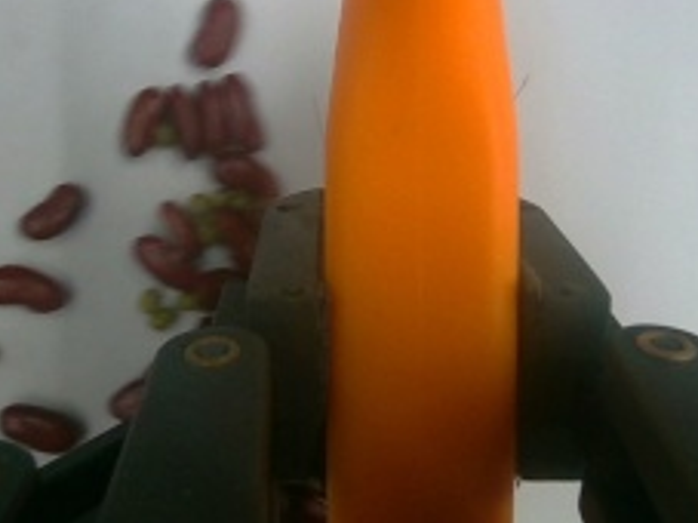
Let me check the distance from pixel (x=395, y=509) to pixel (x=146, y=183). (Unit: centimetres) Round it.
It comes to 10 centimetres.
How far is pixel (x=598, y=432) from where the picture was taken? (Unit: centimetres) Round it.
Maybe 7 centimetres.
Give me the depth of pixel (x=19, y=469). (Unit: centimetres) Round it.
6 centimetres or so.
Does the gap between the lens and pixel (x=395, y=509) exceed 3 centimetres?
yes
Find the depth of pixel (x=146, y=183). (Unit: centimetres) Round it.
About 14 centimetres.
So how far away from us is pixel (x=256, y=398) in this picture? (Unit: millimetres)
Approximately 62 millimetres.
